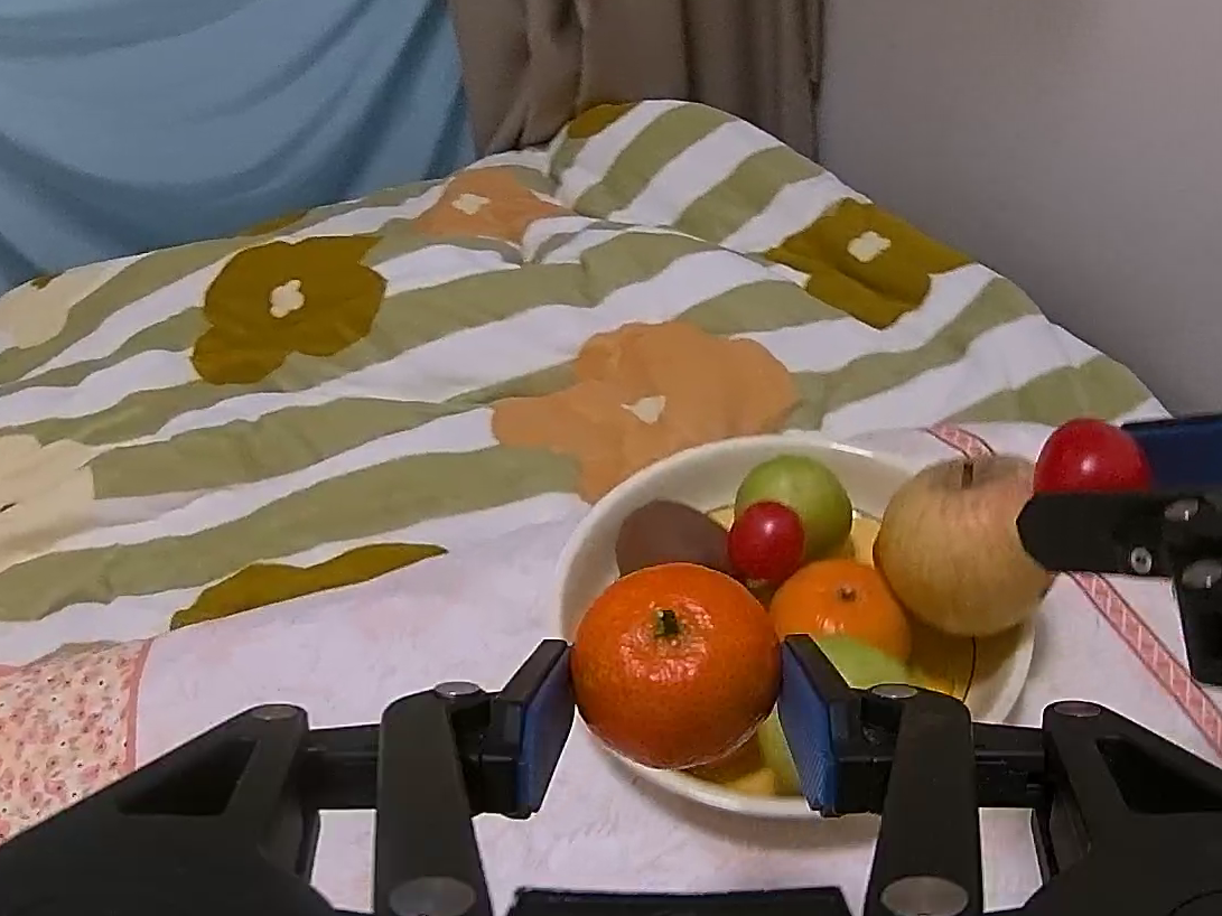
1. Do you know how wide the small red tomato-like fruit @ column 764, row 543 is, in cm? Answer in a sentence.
Edge to edge, the small red tomato-like fruit @ column 764, row 543 spans 3.1 centimetres.
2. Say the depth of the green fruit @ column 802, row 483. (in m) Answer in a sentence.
The depth of the green fruit @ column 802, row 483 is 0.355 metres.
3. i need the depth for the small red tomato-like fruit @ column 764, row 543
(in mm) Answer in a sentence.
Looking through the camera, the small red tomato-like fruit @ column 764, row 543 is about 325 millimetres away.
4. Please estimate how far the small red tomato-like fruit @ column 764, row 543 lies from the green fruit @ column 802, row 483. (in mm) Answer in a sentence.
The 3D distance between the small red tomato-like fruit @ column 764, row 543 and the green fruit @ column 802, row 483 comes to 42 millimetres.
